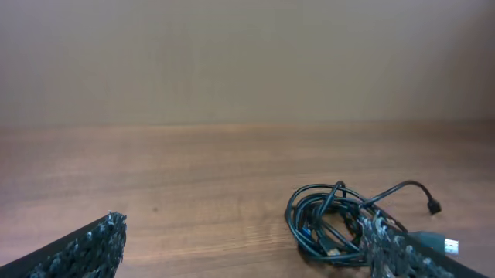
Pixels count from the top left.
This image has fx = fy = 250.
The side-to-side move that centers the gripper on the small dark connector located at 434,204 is 0.28 meters to the right.
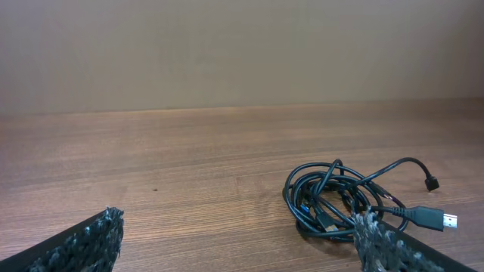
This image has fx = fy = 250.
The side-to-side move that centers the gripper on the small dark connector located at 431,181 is 0.28 meters to the right.
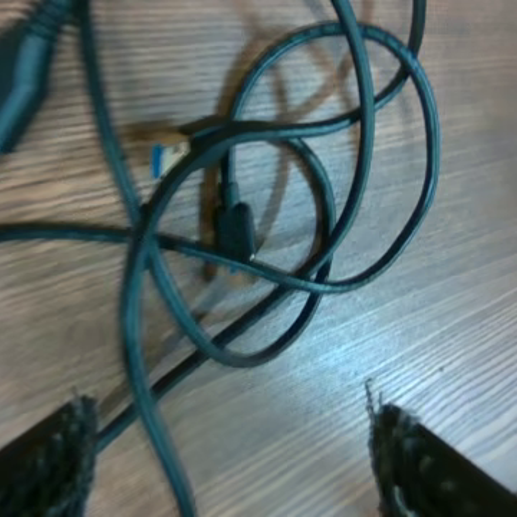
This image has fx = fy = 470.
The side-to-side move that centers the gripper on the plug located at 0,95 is 0.06 meters to the left.
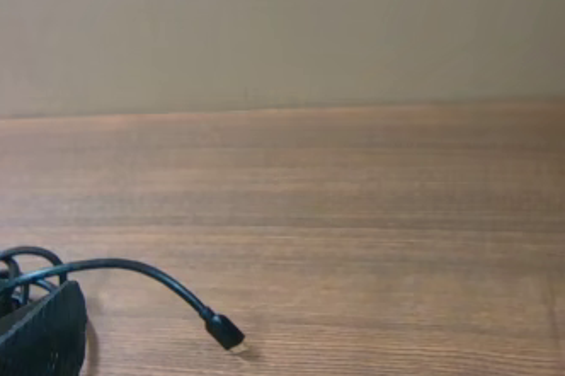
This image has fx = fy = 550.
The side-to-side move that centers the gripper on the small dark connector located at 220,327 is 0.08 meters to the left.
